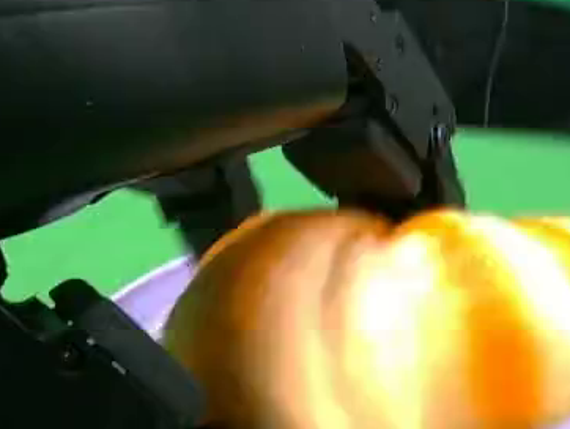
> Estimate how far pixel (473,49) lies from pixel (235,325) in the physical scene. Round it.
72 cm.
> I want to know how far pixel (499,182) is from pixel (470,354). Round it.
31 cm.
> Estimate the camera's range to pixel (499,182). Round it.
39 cm.
> Which of these is closer to the viewer: pixel (470,354) or pixel (473,49)?
Pixel (470,354).
> Which would the camera see as farther away: pixel (344,325) or pixel (499,59)?
Pixel (499,59).
> Along the viewing direction, how far away is pixel (460,51)? Round it.
76 cm.
